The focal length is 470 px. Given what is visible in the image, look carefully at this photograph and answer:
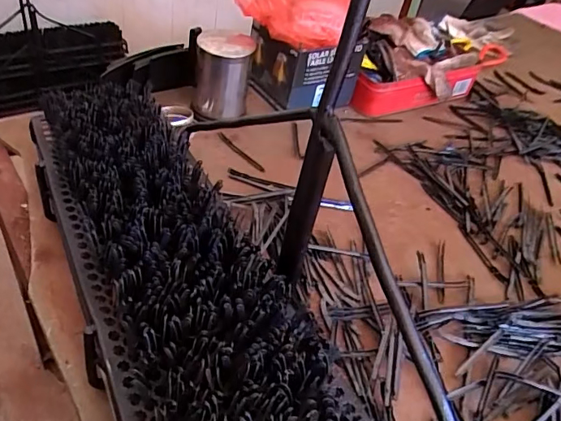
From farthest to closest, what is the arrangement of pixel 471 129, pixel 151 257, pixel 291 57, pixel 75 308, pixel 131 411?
1. pixel 471 129
2. pixel 291 57
3. pixel 75 308
4. pixel 151 257
5. pixel 131 411

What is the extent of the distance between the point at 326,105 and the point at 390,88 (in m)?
0.519

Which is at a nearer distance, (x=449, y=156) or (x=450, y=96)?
(x=449, y=156)

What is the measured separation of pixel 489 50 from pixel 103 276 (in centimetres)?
92.3

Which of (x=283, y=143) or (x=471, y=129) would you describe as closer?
(x=283, y=143)

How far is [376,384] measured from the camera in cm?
42.2

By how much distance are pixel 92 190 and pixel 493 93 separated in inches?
29.67

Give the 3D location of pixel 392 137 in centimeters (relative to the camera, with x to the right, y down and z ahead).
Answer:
(16.7, -11.1, 75.0)

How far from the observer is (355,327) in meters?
0.463

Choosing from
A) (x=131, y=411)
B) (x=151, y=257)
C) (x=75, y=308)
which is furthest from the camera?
(x=75, y=308)

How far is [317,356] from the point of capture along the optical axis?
29.5 cm

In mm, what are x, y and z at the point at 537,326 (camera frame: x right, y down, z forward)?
(251, 115, 508)

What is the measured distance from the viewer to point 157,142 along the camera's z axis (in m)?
0.435

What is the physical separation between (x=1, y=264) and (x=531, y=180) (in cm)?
109.0

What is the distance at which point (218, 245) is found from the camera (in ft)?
1.146

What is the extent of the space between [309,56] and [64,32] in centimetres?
111.3

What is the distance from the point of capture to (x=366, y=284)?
51.4 centimetres

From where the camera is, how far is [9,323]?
958 millimetres

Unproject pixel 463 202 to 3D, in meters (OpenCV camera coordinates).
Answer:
(0.232, -0.010, 0.643)

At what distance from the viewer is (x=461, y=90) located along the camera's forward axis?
84.8 cm

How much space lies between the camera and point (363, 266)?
528mm

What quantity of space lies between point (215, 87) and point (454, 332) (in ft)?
1.472

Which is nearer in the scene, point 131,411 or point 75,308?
point 131,411
